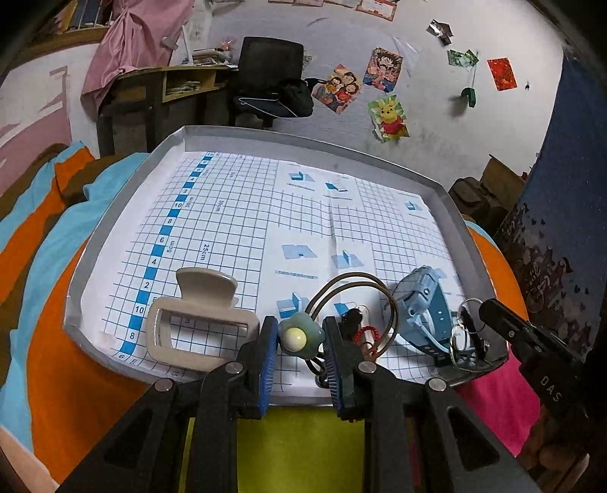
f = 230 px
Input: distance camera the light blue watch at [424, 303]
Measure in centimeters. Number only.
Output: 14
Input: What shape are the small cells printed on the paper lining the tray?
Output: Square
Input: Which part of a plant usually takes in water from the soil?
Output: The roots
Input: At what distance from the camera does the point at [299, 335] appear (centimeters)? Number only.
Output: 11
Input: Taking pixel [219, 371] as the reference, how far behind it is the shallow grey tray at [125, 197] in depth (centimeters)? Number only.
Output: 8
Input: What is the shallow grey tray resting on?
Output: A colourful striped cloth
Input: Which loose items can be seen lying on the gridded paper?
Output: A beige hair clip, a blue watch, and cord loops with small trinkets
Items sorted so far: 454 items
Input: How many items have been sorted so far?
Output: 454 items
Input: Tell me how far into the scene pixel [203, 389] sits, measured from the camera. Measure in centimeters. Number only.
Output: 6
